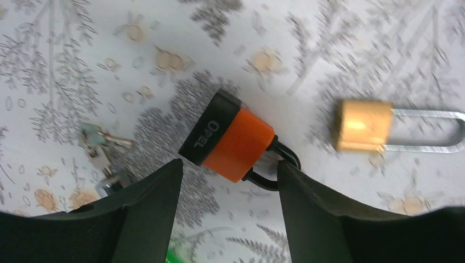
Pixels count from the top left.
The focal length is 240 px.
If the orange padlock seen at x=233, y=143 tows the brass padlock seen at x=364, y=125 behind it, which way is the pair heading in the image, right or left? left
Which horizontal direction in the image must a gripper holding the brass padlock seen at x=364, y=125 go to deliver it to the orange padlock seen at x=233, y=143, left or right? left
